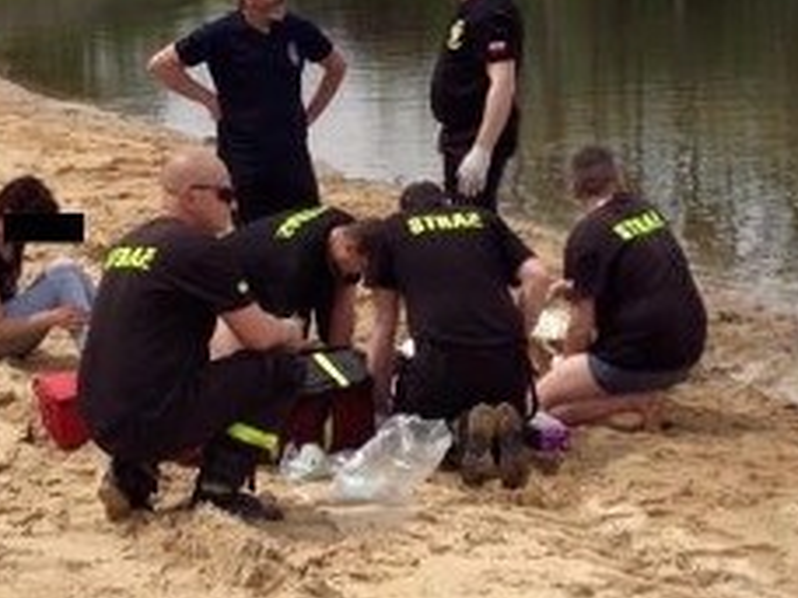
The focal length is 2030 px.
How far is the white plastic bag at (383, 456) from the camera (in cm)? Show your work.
Edge pixels: (342, 505), (439, 420)
True size ≈ 37.3 cm
Apparent size = √((439 − 342)² + (505 − 420)²) = 129 px
Depth = focal length × true size / apparent size = 2030 × 37.3 / 129 = 587.0 cm
